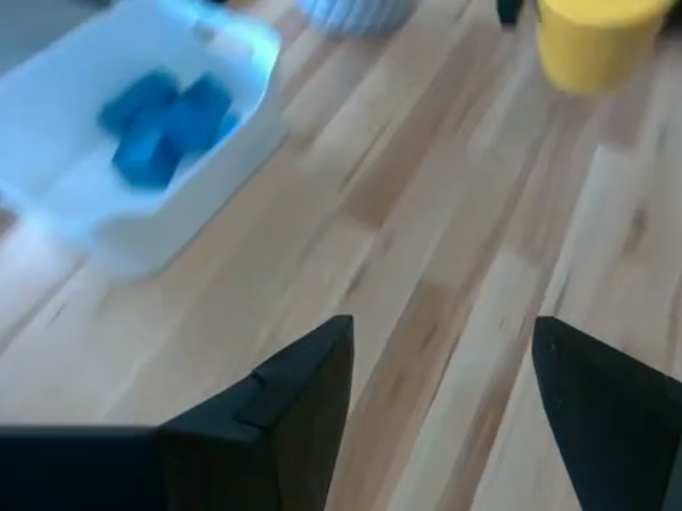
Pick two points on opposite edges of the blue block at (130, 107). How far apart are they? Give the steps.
Actual span: about 7.1 cm
Edges: (103, 126), (175, 78)
Apparent span = sqrt((175 - 103)^2 + (126 - 78)^2) = 87 px
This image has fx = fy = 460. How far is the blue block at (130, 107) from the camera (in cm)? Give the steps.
Depth = focal length * actual span / apparent span = 460 * 7.1 / 87 = 37.5 cm
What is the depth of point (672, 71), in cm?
46.7
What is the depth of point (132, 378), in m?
0.295
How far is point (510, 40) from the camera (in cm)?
48.0
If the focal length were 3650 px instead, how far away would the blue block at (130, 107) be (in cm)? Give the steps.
Depth = focal length * actual span / apparent span = 3650 * 7.1 / 87 = 297.9 cm
